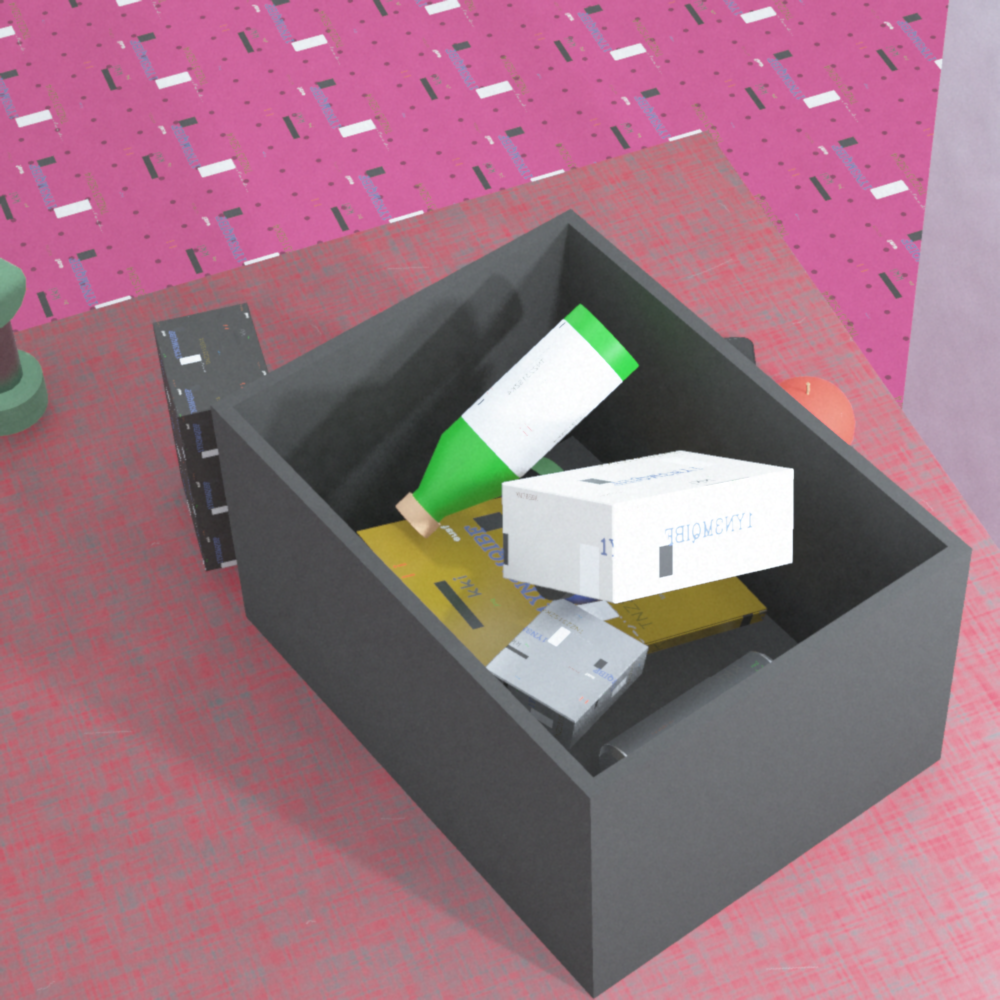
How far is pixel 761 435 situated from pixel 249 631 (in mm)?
400

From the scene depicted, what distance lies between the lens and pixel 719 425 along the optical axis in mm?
1803

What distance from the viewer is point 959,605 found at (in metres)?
1.670

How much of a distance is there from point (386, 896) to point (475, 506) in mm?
275

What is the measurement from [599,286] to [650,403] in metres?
0.092

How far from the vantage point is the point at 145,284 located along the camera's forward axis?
309.1 cm

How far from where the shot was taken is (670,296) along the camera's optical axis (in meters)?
1.789

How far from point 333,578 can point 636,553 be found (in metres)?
0.226

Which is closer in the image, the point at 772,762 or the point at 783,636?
the point at 772,762

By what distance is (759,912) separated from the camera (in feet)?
5.650

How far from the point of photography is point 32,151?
3254 mm

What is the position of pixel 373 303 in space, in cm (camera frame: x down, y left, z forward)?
(-15.6, 10.1, 211.0)

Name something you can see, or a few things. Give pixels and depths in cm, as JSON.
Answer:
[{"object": "bottle", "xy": [519, 419], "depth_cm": 174.4}]

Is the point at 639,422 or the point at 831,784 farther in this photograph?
the point at 639,422

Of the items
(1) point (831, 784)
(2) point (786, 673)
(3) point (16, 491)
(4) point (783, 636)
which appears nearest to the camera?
(2) point (786, 673)

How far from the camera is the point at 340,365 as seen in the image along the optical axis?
1779mm

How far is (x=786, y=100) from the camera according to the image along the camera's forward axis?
3269mm

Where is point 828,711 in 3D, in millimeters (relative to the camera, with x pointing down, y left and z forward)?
(131, -204, 1645)
